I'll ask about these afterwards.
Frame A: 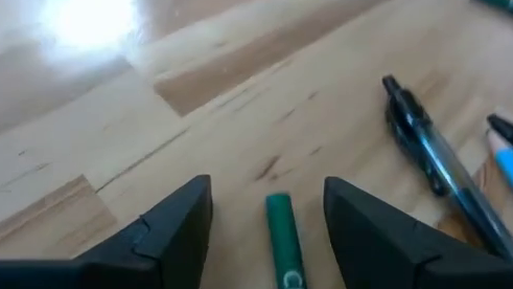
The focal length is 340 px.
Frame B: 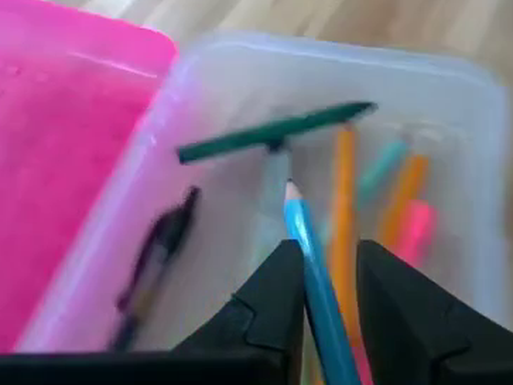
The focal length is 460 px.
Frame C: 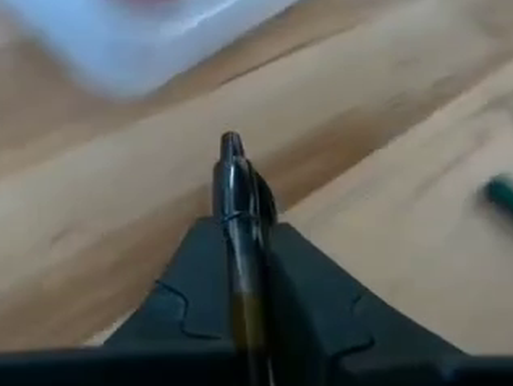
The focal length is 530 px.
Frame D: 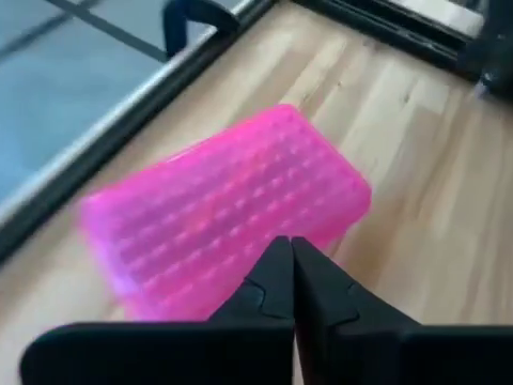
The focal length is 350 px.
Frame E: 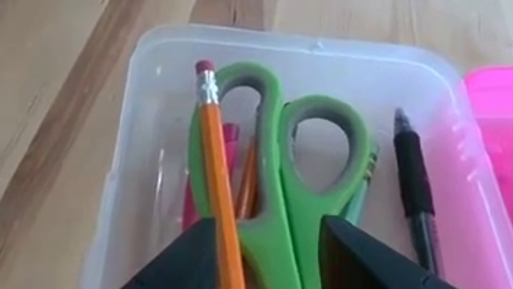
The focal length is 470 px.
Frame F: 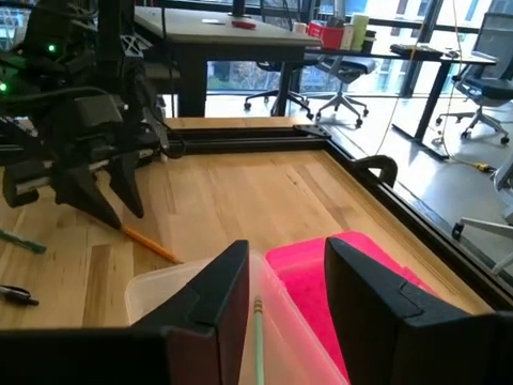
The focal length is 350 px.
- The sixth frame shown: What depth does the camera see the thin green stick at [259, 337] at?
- 0.304 m
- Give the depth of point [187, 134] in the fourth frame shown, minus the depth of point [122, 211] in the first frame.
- 0.266 m
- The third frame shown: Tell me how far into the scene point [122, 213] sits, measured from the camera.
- 0.128 m
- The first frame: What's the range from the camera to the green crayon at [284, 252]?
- 0.093 m
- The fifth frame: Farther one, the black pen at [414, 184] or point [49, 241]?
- the black pen at [414, 184]
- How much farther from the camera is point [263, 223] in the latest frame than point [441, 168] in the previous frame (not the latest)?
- 0.256 m
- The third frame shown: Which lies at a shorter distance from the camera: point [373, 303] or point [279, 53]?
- point [373, 303]
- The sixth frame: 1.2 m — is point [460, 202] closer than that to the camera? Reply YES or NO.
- NO
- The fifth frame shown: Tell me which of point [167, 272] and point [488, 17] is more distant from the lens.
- point [488, 17]
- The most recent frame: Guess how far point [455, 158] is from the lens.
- 3.117 m
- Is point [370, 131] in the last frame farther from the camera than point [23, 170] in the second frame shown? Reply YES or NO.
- YES
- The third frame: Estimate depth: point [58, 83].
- 0.144 m
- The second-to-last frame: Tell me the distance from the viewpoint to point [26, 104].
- 0.197 m
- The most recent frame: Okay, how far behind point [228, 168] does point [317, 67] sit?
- 2.898 m
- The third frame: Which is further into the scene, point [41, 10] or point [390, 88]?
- point [390, 88]
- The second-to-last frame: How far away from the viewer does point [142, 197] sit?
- 0.181 m
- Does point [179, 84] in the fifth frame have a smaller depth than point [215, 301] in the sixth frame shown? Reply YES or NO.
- NO
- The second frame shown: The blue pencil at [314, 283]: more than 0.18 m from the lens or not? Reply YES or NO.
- NO
